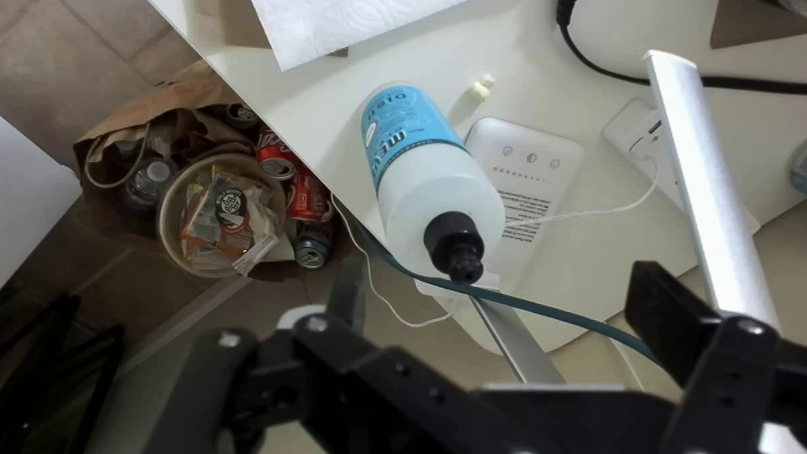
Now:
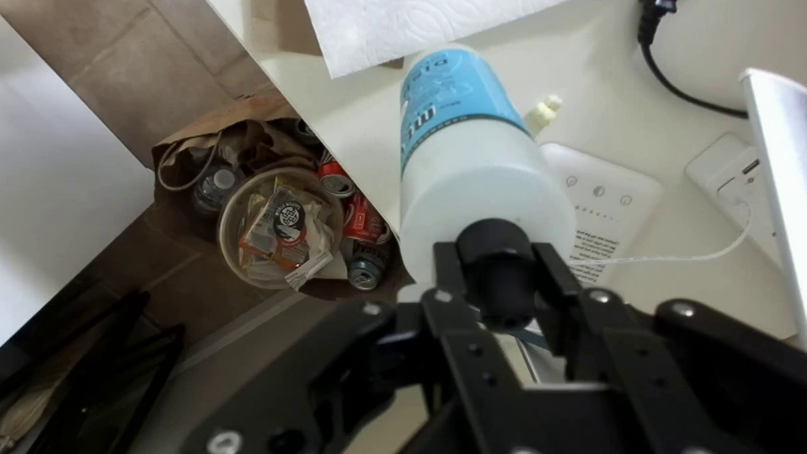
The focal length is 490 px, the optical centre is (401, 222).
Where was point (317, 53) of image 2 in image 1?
[264, 46]
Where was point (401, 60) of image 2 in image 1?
[346, 49]
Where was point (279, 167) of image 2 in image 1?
[214, 155]
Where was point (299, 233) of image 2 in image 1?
[243, 219]
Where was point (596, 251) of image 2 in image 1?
[532, 211]
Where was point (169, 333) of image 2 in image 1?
[106, 335]
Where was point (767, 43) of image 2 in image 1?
[662, 19]
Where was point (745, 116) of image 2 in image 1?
[648, 85]
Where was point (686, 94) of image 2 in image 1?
[599, 67]
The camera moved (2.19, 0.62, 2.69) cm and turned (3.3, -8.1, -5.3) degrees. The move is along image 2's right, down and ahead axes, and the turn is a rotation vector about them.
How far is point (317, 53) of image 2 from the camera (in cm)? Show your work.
Match in image 1: (264, 46)
Lens distortion: small
Corrected for the turn = (264, 46) rotated by (-3.3, 8.1, 5.3) degrees = (353, 73)
Parallax in x = 353 − 317 = 36 px
Pixels from centre = 353 − 401 = -48 px
Depth = (focal length × move right − pixels from centre × move ahead) ÷ parallax = (490 × 2.19 − (-48) × 2.69) ÷ 36 = (1073.1 − (-129.12)) ÷ 36 = 1202.22 ÷ 36 = 33.4 cm
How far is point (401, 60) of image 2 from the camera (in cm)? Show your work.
Match in image 1: (346, 49)
Lens distortion: small
Corrected for the turn = (346, 49) rotated by (-3.3, 8.1, 5.3) degrees = (430, 80)
Parallax in x = 430 − 401 = 29 px
Pixels from centre = 430 − 401 = 29 px
Depth = (focal length × move right − pixels from centre × move ahead) ÷ parallax = (490 × 2.19 − 29 × 2.69) ÷ 29 = (1073.1 − 78.01) ÷ 29 = 995.09 ÷ 29 = 34.3 cm
